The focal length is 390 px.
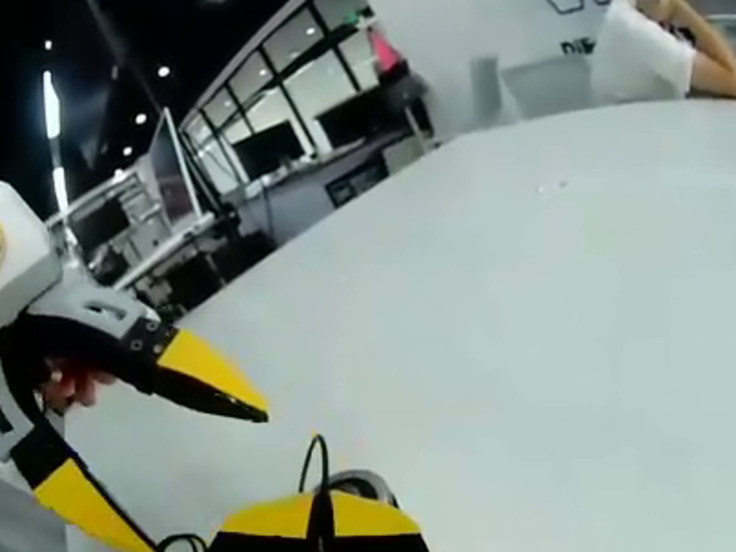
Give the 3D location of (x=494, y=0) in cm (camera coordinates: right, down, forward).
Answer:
(76.9, -155.1, 169.0)

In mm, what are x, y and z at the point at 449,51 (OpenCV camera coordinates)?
(526, -1348, 2013)

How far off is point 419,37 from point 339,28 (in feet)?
4.34

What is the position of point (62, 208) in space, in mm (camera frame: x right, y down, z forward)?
(-3790, -943, 3694)

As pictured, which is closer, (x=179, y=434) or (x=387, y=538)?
(x=387, y=538)

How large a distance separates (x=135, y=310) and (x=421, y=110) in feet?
8.20

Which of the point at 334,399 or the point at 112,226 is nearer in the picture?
the point at 334,399

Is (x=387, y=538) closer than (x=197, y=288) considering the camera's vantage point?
Yes

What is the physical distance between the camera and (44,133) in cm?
256.9

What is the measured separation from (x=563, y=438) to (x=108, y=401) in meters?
0.49

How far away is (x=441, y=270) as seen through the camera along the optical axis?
0.35m

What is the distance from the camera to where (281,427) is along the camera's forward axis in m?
0.23

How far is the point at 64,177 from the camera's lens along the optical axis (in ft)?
11.28

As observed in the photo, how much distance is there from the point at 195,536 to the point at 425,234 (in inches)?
15.19

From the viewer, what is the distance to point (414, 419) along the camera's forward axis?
0.655 ft

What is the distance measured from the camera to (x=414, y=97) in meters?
2.24

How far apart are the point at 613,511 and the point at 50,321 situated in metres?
0.25

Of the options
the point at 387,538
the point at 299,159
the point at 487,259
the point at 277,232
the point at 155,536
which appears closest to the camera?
the point at 387,538

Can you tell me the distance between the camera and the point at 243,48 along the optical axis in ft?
11.13

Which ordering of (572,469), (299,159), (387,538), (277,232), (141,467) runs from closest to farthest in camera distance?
(387,538)
(572,469)
(141,467)
(277,232)
(299,159)

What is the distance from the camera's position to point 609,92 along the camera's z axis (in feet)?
2.75

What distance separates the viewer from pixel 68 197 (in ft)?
12.18

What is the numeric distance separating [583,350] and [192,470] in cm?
26.1
